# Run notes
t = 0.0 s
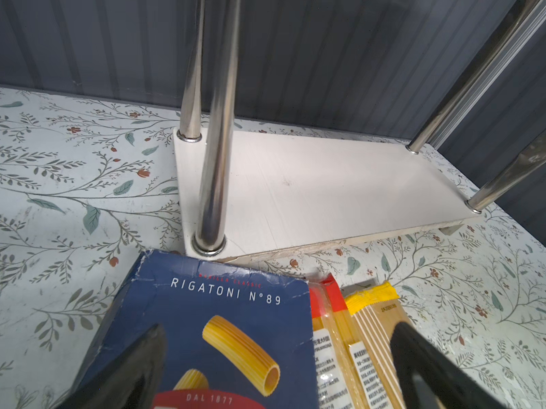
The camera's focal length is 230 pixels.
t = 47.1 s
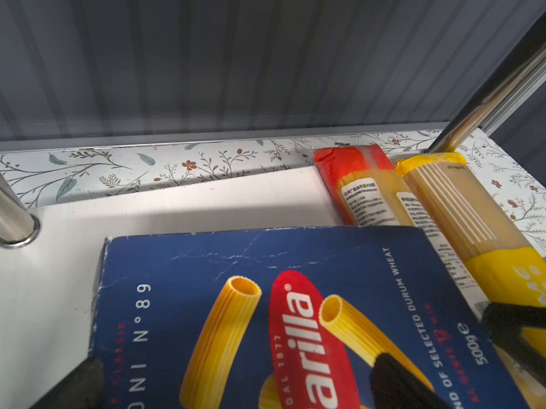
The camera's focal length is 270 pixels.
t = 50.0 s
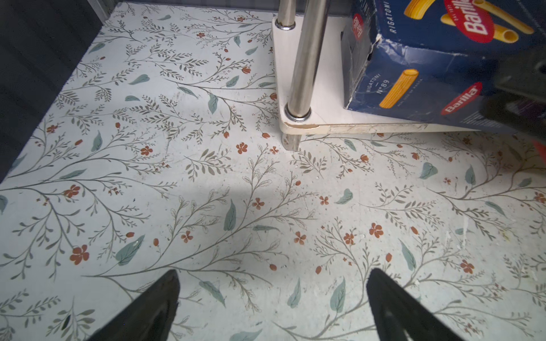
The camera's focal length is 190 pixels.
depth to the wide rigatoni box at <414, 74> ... 17.6 cm.
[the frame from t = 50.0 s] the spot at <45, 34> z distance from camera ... 32.8 cm.
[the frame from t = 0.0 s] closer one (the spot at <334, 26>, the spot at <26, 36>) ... The spot at <26, 36>.
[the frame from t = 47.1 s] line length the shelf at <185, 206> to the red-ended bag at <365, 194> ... 17.1 cm.
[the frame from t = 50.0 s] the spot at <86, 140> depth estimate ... 26.2 cm.
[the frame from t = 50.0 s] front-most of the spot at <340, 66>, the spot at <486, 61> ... The spot at <486, 61>.
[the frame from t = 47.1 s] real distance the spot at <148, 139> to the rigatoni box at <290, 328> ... 34.8 cm.
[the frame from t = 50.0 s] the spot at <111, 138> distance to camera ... 26.6 cm.
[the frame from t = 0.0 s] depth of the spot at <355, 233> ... 27.1 cm.
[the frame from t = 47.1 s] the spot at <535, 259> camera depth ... 27.9 cm.
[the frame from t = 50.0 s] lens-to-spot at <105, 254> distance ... 20.5 cm.
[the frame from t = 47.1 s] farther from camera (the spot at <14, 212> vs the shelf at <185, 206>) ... The shelf at <185, 206>.
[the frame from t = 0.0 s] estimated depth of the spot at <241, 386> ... 14.7 cm.
